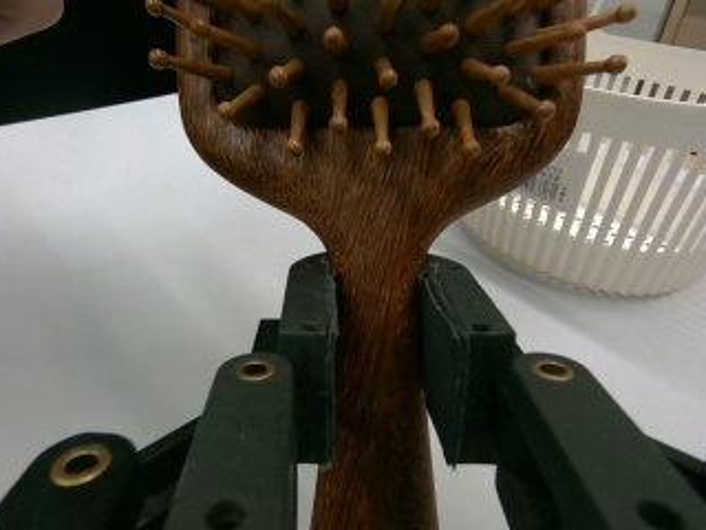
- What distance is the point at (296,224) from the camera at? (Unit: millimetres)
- About 300 mm.
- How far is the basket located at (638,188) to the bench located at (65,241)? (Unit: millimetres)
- Roughly 302 mm in a straight line.
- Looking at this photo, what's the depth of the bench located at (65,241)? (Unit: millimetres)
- Roughly 275 mm from the viewpoint.
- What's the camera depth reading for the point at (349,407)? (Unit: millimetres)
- Close to 80 mm.
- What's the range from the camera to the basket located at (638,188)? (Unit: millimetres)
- Looks like 214 mm.
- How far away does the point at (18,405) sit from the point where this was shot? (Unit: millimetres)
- The point at (18,405) sits about 183 mm away.
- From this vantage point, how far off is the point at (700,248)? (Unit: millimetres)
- Close to 235 mm.
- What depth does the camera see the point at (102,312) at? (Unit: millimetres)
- Depth: 229 mm.
